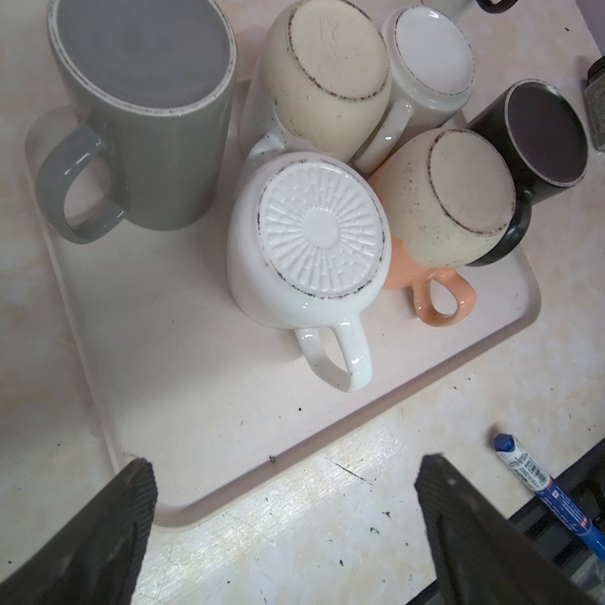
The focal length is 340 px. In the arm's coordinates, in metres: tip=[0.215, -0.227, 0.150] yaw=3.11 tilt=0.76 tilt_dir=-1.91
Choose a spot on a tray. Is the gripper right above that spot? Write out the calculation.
Tray: at (213, 402)
Spot straight below the gripper: (221, 424)
Offset right in the picture ≈ -0.005 m
Offset up in the picture ≈ 0.014 m
Picture right, in the arm's axes = (cos(yaw), sin(yaw)) = (cos(3.11), sin(3.11)) = (-1.000, 0.032)
Picture up, in the arm's axes = (-sin(yaw), cos(yaw)) = (-0.032, -1.000)
Move = offset right * picture right + offset up * picture up = -0.005 * (-1.000, 0.032) + 0.014 * (-0.032, -1.000) = (0.005, -0.014) m
New position = tip + move = (0.215, -0.227) + (0.005, -0.014) = (0.220, -0.241) m
Length of the move = sqrt(0.005^2 + (-0.014)^2) = 0.015 m
Lined up (within 0.02 m)? 0.015 < 0.02, so yes
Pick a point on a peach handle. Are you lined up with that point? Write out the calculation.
Peach handle: at (445, 276)
Spot straight below the gripper: (221, 424)
Offset right in the picture ≈ 0.151 m
Offset up in the picture ≈ 0.096 m
Picture right, in the arm's axes = (cos(yaw), sin(yaw)) = (cos(3.11), sin(3.11)) = (-1.000, 0.032)
Picture up, in the arm's axes = (-sin(yaw), cos(yaw)) = (-0.032, -1.000)
Move = offset right * picture right + offset up * picture up = 0.151 * (-1.000, 0.032) + 0.096 * (-0.032, -1.000) = (-0.154, -0.091) m
New position = tip + move = (0.215, -0.227) + (-0.154, -0.091) = (0.061, -0.318) m
Length of the move = sqrt((-0.154)^2 + (-0.091)^2) = 0.179 m
Lined up (within 0.02 m)? 0.179 >= 0.02, so no
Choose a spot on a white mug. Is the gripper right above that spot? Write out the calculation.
White mug: at (317, 99)
Spot straight below the gripper: (221, 424)
Offset right in the picture ≈ 0.036 m
Offset up in the picture ≈ 0.171 m
Picture right, in the arm's axes = (cos(yaw), sin(yaw)) = (cos(3.11), sin(3.11)) = (-1.000, 0.032)
Picture up, in the arm's axes = (-sin(yaw), cos(yaw)) = (-0.032, -1.000)
Move = offset right * picture right + offset up * picture up = 0.036 * (-1.000, 0.032) + 0.171 * (-0.032, -1.000) = (-0.041, -0.170) m
New position = tip + move = (0.215, -0.227) + (-0.041, -0.170) = (0.174, -0.397) m
Length of the move = sqrt((-0.041)^2 + (-0.170)^2) = 0.175 m
Lined up (within 0.02 m)? 0.175 >= 0.02, so no
